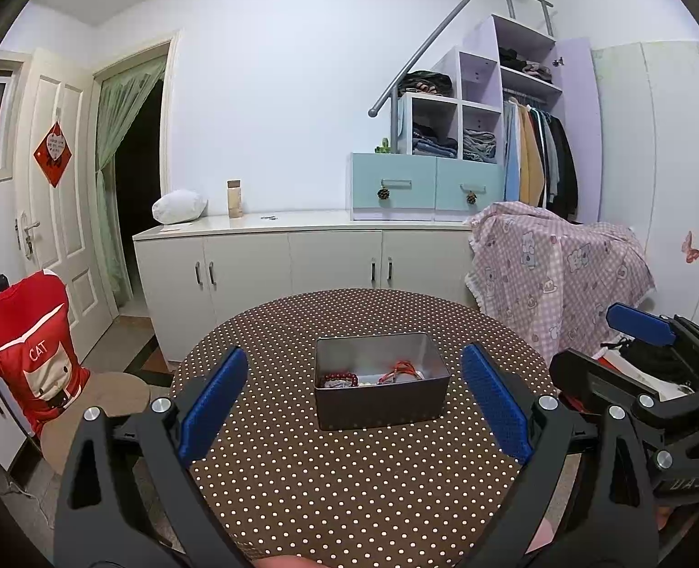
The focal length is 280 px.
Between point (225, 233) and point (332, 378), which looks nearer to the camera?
point (332, 378)

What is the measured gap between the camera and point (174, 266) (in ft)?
3.502

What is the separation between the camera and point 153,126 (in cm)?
138.9

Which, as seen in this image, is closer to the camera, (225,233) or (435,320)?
(435,320)

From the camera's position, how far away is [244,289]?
3.716 ft

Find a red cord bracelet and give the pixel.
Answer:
(401, 370)

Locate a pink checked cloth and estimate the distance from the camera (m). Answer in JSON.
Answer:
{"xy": [558, 279], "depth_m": 0.697}

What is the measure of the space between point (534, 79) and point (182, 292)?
6.821ft

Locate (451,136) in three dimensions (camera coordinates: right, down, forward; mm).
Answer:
(482, -690, 1132)

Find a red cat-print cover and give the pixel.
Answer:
(32, 352)

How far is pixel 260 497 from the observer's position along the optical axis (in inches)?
7.55

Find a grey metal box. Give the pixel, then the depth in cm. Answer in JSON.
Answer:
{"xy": [381, 404], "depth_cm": 26.8}

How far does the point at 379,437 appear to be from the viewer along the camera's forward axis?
0.269 meters

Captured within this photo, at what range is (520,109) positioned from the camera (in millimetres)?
977

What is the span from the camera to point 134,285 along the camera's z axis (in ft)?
6.644

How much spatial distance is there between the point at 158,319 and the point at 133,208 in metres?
1.283

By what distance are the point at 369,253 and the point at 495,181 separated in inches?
27.44

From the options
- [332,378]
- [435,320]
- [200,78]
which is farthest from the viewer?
[200,78]

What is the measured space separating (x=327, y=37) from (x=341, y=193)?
3.099 ft

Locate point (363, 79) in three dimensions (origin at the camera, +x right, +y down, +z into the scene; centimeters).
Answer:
(7.2, -109.3, 122.0)

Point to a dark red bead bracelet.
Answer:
(338,377)

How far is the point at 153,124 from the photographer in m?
1.381

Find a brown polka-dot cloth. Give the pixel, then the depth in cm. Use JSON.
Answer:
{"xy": [353, 488], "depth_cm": 21.0}
